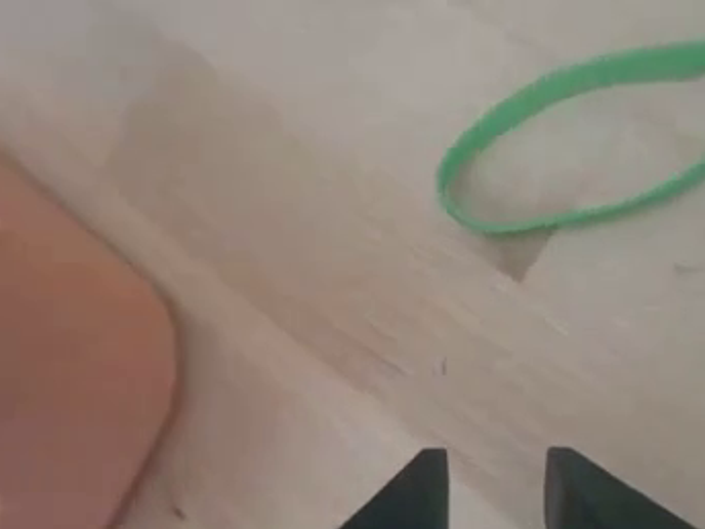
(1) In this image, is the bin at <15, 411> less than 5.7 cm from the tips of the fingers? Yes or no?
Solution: no
